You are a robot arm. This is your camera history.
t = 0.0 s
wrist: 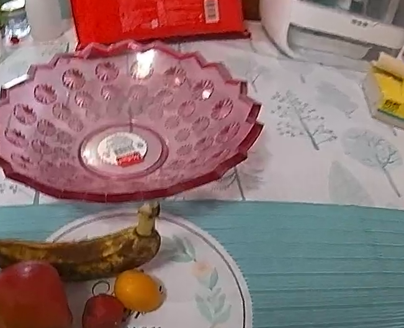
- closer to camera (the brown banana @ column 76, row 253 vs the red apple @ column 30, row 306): the red apple
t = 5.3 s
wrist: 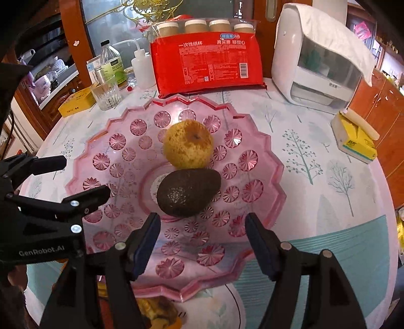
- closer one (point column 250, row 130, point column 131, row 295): point column 131, row 295
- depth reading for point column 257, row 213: 14.5 centimeters
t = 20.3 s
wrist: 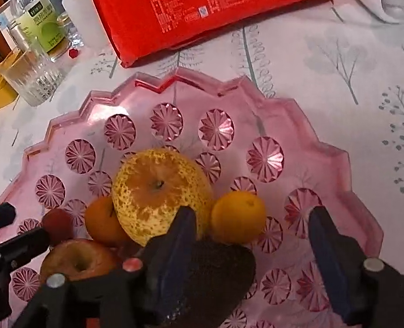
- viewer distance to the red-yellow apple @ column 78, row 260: 15.7 centimeters
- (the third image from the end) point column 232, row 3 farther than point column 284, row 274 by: 30.1 centimeters
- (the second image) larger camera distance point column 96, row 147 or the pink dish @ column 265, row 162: point column 96, row 147
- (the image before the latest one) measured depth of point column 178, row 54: 27.0 centimeters
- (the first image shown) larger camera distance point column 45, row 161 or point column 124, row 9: point column 124, row 9
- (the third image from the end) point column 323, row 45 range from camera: 63.5 centimeters
